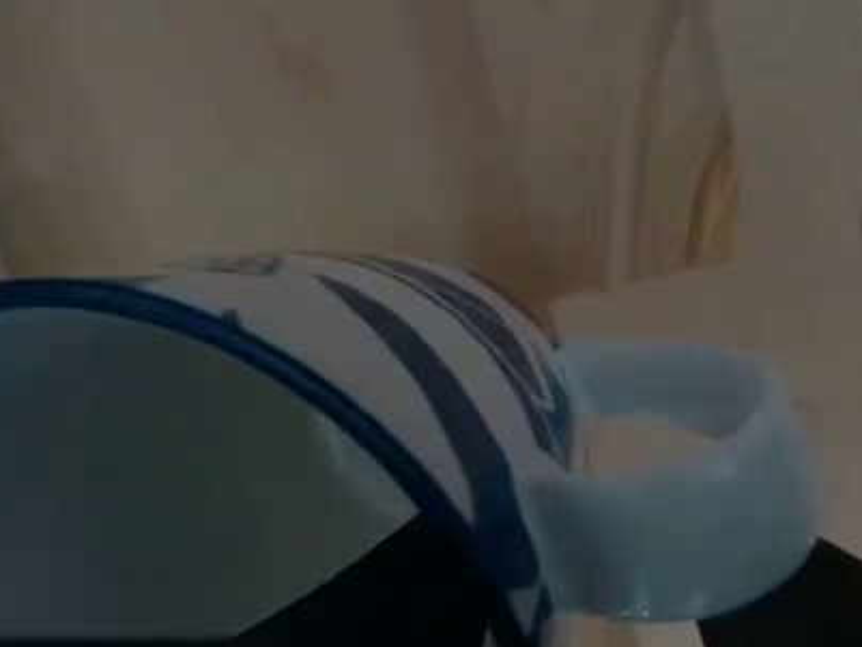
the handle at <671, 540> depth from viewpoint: 8 cm
